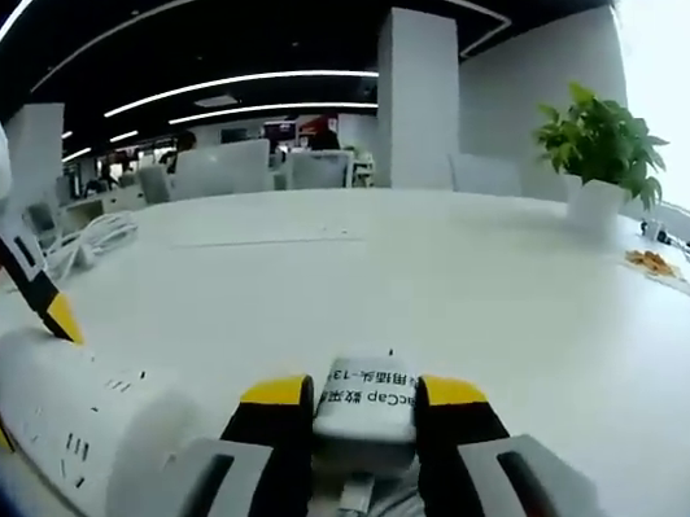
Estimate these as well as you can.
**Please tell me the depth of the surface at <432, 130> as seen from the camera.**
Roughly 2.309 meters from the viewpoint.

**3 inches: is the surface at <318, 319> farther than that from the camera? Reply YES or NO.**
YES

